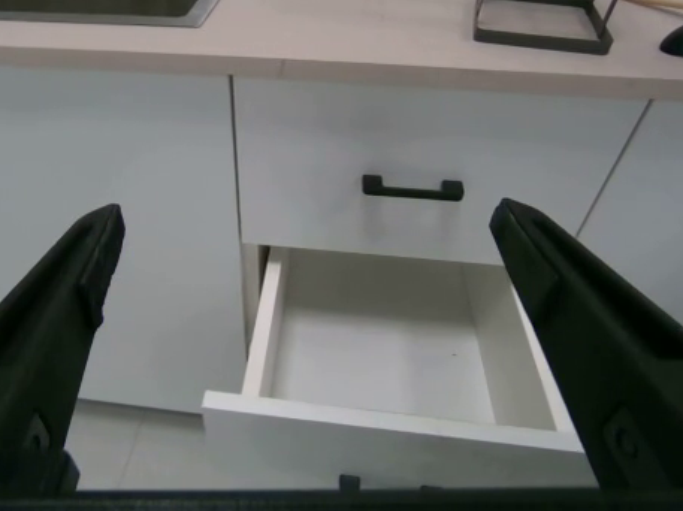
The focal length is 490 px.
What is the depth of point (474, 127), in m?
0.466
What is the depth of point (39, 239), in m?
0.637
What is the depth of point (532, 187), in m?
0.502
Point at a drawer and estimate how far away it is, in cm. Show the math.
Pixel: (528, 147)
Edge pixels: (238, 163), (601, 184)
Apparent span = sqrt((601 - 238)^2 + (184 - 163)^2) = 364 px
Real span ≈ 37.1 cm
Distance from the camera = focal length * real span / apparent span = 490 * 37.1 / 364 = 49.9 cm
